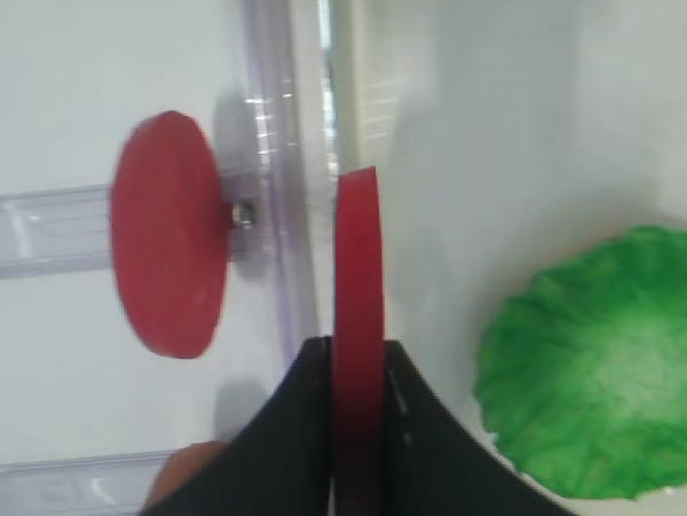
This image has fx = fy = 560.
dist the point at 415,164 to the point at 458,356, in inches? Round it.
~3 in

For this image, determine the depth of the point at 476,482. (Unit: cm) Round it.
About 7 cm.

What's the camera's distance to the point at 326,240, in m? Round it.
Approximately 0.23 m.

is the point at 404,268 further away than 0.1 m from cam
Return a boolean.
true

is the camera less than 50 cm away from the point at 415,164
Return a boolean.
true

